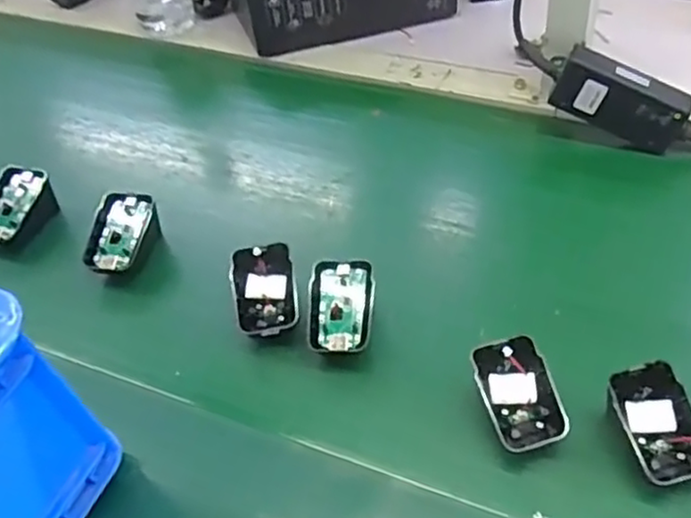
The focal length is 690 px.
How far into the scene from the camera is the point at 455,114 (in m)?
0.687

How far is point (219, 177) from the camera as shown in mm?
657

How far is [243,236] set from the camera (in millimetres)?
598

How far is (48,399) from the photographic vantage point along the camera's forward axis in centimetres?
37.4

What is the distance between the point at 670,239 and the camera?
0.709 m

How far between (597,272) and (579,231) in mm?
52

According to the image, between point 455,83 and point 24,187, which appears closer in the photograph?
point 24,187

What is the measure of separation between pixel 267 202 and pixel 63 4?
53.1 centimetres

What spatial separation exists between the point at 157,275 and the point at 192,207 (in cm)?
7.1

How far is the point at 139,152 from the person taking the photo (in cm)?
70.9

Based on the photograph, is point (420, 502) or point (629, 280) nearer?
point (420, 502)

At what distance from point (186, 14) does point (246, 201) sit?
14.02 inches

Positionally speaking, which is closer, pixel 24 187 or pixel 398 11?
pixel 24 187

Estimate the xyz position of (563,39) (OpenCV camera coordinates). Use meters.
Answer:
(0.199, -0.199, 0.620)

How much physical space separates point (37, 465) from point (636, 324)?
59.5 cm

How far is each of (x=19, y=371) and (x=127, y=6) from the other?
0.656 m

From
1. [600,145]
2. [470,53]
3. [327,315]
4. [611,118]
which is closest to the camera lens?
[327,315]

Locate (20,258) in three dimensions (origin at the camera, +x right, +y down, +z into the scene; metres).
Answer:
(-0.268, 0.000, 0.616)

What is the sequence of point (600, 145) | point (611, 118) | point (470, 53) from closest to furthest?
point (611, 118), point (600, 145), point (470, 53)

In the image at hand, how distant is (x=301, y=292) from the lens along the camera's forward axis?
50.7 cm

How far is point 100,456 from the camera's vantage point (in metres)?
0.419

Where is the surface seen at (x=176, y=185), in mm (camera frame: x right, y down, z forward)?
(-149, -65, 652)

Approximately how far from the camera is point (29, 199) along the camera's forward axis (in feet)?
2.048
